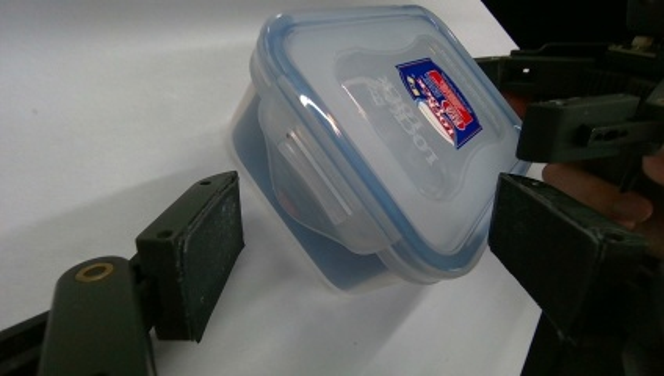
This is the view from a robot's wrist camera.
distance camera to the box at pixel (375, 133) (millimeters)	98
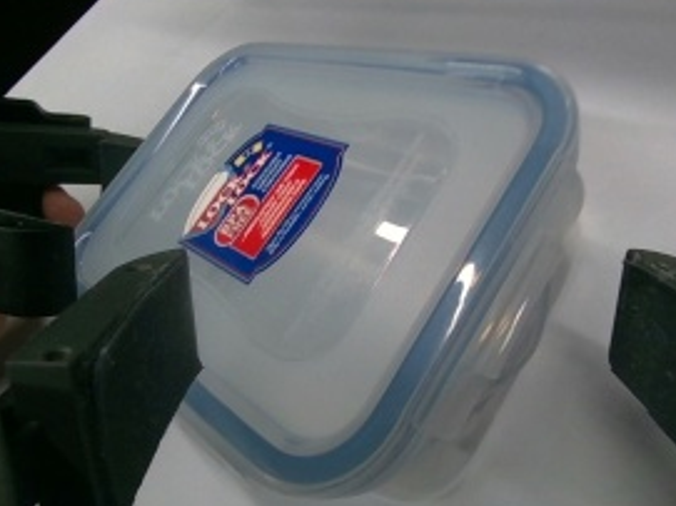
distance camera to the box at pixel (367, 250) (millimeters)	99
